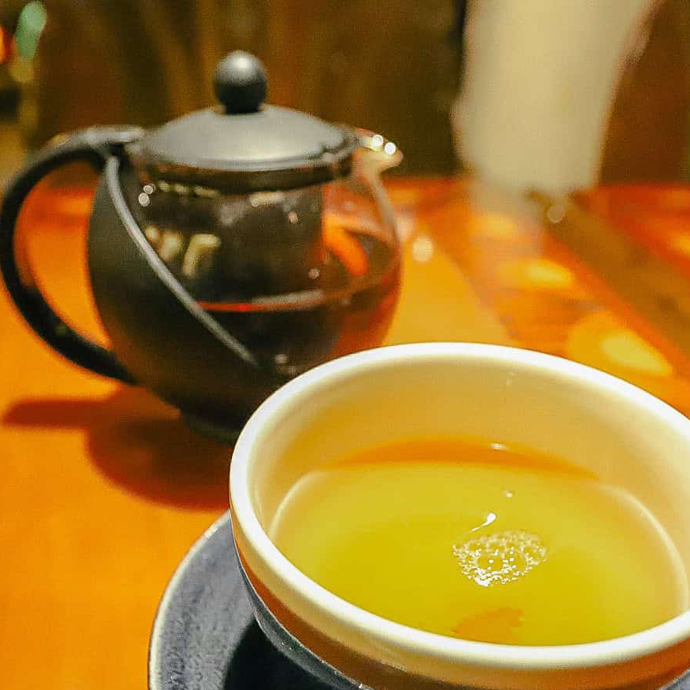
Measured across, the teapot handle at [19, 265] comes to 2 inches.
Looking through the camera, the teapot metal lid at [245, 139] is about 13 inches away.
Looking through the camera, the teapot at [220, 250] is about 13 inches away.
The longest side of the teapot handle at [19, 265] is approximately 4 inches.
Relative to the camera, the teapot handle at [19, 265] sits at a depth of 14 inches.
